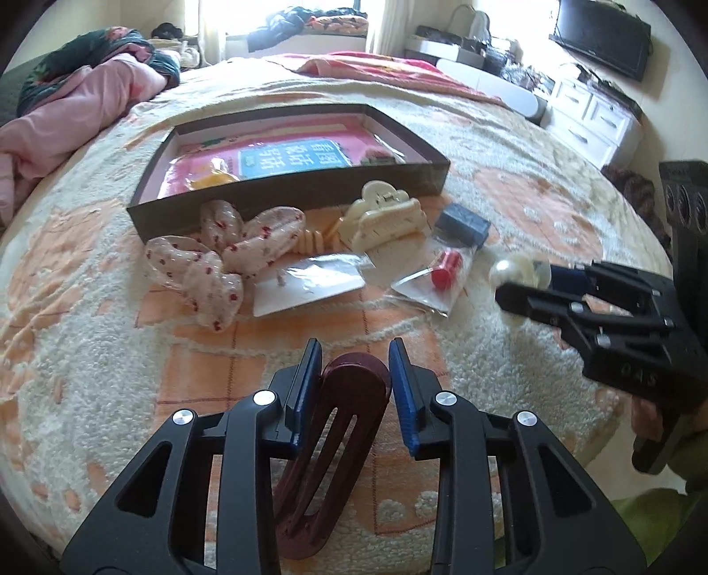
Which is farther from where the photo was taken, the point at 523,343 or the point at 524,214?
the point at 524,214

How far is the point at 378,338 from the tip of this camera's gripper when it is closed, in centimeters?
2.4

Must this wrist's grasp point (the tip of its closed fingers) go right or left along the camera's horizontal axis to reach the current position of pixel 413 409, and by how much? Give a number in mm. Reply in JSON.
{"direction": "right", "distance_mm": 18}

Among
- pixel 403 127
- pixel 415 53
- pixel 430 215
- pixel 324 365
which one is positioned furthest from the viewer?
pixel 415 53

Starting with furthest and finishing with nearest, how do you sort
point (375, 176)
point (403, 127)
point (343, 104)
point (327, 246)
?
point (343, 104), point (403, 127), point (375, 176), point (327, 246)

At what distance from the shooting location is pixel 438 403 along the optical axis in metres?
0.07

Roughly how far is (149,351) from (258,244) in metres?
0.09

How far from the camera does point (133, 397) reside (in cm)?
10.5

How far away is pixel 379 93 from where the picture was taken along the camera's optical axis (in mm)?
536

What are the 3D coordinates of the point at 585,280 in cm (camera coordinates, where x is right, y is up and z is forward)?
(14.8, 0.1, 12.7)

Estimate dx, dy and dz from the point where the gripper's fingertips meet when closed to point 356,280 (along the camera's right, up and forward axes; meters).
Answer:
(0.002, 0.035, 0.020)

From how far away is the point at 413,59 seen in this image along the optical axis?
6.752ft

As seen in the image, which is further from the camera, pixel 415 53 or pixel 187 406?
pixel 415 53

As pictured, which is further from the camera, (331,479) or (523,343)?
(523,343)

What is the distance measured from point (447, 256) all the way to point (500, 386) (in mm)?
90

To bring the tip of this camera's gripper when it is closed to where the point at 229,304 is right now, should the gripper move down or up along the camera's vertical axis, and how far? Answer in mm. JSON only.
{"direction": "up", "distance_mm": 24}

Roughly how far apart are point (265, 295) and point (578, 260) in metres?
0.31

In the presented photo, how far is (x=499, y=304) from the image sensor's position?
0.453 ft

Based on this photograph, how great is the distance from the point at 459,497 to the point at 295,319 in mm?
128

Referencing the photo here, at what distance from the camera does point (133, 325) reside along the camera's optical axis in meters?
0.13

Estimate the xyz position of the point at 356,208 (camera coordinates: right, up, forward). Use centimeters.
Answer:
(0.2, 5.2, 18.7)

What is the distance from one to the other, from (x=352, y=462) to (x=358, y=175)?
204 millimetres

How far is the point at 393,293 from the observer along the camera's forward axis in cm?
17.2

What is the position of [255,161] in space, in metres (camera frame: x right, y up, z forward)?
(-0.109, 0.134, 0.270)

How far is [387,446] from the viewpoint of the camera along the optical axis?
11.5 centimetres

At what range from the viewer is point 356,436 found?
10.2 cm

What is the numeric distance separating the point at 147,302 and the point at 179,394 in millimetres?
74
